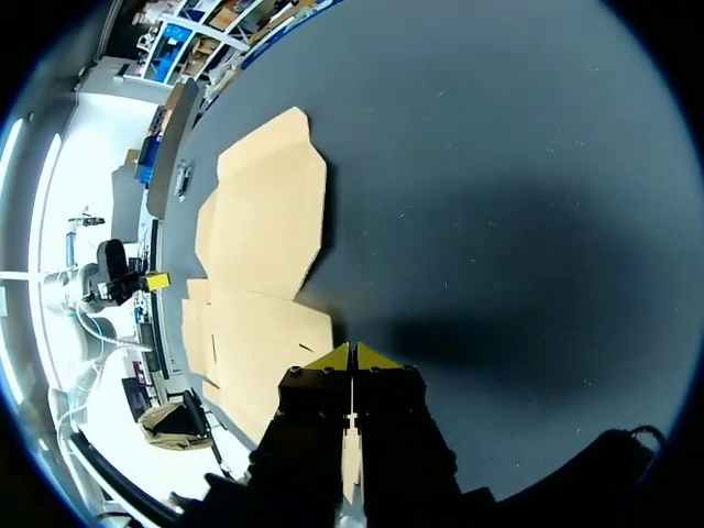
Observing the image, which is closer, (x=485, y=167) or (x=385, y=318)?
(x=485, y=167)

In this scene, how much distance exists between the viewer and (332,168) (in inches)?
6.48

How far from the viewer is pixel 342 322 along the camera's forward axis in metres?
0.155

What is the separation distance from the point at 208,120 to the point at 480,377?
64.7 cm

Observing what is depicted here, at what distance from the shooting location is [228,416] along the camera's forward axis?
0.265m

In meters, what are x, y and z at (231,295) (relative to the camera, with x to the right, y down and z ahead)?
(-0.145, 0.036, 0.245)

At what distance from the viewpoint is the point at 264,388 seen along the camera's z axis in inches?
8.31

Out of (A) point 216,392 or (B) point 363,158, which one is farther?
(A) point 216,392

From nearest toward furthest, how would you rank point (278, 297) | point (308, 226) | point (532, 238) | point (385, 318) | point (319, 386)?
point (319, 386), point (532, 238), point (385, 318), point (308, 226), point (278, 297)

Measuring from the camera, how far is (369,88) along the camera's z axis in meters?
0.148

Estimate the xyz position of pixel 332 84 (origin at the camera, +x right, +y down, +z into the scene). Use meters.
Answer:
(-0.021, -0.171, 0.171)

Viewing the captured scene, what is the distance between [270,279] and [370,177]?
0.409ft

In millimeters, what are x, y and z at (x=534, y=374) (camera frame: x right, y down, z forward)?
(97, 59, 86)

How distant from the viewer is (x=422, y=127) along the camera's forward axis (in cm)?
12.5

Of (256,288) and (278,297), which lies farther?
(256,288)

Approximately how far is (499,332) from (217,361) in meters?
0.354

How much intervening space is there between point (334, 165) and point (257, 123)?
16.8cm

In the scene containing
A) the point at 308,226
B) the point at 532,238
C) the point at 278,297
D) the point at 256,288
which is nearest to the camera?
the point at 532,238

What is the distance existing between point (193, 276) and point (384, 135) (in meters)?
0.381

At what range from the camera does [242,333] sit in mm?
232

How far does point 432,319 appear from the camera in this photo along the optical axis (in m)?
0.122

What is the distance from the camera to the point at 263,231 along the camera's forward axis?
20.8cm

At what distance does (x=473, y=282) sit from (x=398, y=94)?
13.9cm
